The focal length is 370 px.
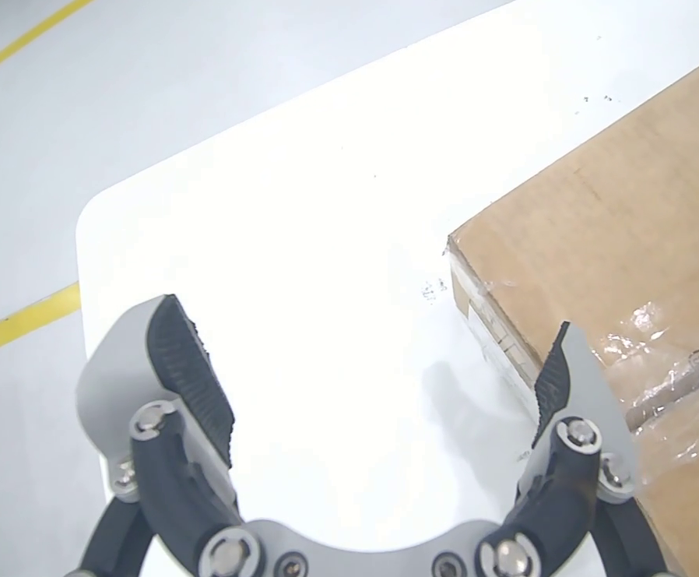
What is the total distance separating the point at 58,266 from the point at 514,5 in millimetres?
1580

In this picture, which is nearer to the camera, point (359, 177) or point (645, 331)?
point (645, 331)

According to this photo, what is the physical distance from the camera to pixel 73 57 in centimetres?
167.7

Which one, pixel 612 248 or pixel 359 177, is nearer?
pixel 612 248

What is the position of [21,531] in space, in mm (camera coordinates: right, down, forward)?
(-1059, 775, 1129)

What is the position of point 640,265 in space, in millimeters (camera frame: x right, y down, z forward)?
(137, -12, 164)

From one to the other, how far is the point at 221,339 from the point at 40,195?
5.201ft

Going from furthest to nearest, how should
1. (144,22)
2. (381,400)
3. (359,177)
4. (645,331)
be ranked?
(144,22) > (359,177) > (381,400) > (645,331)

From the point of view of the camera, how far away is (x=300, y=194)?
1.378ft

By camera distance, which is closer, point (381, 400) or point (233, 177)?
point (381, 400)

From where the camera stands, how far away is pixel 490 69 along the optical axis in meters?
0.392

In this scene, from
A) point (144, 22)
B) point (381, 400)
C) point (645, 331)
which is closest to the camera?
point (645, 331)

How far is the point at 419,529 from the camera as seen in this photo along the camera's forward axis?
306 millimetres

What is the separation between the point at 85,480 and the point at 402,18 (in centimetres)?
180.3

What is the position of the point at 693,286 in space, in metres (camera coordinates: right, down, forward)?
(0.159, -0.002, 0.155)

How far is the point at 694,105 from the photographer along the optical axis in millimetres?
174

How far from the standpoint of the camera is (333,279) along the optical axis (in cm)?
38.5

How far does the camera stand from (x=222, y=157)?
0.461 m

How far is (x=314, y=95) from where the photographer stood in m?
0.446

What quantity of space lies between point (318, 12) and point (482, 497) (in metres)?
1.606

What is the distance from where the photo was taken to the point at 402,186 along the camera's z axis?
0.389 metres

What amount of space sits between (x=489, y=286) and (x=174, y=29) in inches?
73.92
